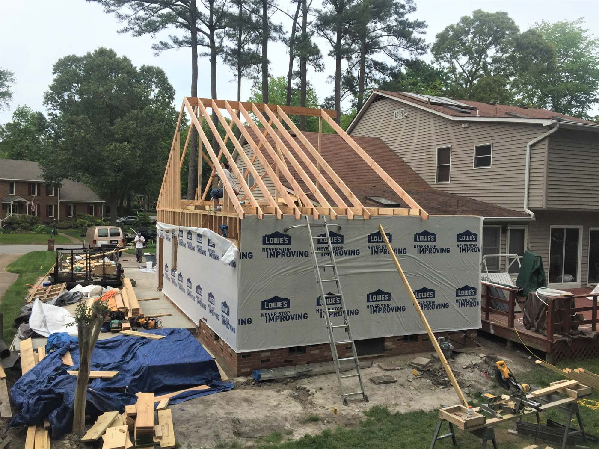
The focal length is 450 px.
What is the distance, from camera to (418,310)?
7.13 m

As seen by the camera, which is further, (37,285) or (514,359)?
(37,285)

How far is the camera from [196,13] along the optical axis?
2786cm

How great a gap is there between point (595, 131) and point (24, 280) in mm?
19760

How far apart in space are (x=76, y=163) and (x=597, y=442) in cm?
3873

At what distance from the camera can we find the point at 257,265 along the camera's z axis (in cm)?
790

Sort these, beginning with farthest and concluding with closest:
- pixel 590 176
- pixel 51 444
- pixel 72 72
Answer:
1. pixel 72 72
2. pixel 590 176
3. pixel 51 444

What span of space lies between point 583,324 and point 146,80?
41.2 metres

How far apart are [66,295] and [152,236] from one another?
20303mm

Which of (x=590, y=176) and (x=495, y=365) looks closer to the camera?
(x=495, y=365)

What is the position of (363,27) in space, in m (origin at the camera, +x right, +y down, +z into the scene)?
(4.32, -13.25, 29.91)

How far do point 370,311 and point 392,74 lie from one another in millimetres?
27486

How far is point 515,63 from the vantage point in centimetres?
3553

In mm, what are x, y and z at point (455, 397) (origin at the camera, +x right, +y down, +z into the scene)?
(2512, 2794, 7180)

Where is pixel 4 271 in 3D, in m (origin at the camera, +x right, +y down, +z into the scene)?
(-12.19, 1.95, 18.42)

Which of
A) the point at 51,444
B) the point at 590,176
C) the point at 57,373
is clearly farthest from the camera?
the point at 590,176

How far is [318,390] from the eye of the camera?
7383 mm

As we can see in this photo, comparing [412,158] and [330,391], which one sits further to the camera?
[412,158]

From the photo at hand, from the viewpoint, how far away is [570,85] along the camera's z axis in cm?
3425

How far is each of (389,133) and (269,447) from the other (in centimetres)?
1587

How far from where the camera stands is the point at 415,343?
370 inches

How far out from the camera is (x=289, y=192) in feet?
43.5

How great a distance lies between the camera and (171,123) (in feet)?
135
